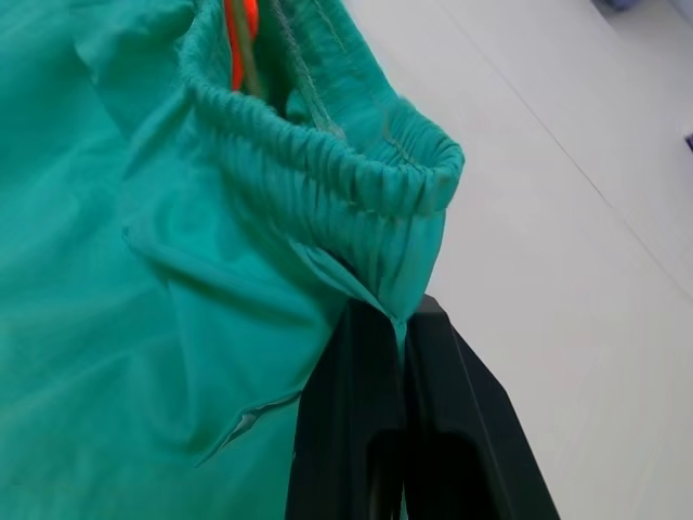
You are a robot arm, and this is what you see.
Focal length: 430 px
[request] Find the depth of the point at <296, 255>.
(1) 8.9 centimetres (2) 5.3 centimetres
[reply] 1
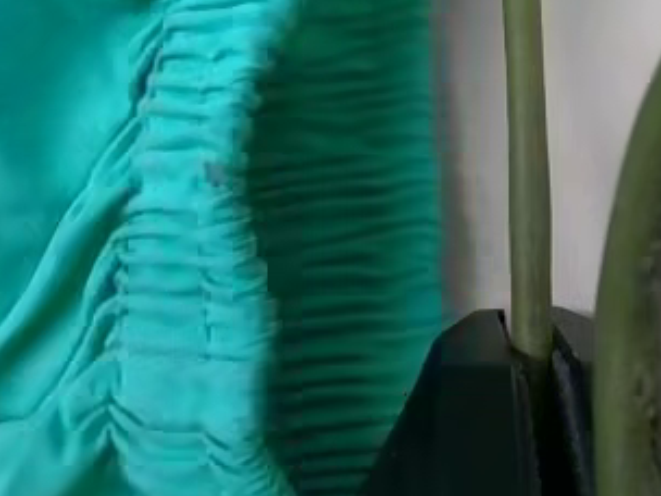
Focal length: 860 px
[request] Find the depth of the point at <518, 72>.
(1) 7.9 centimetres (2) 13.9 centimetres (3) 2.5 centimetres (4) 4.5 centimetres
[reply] 1
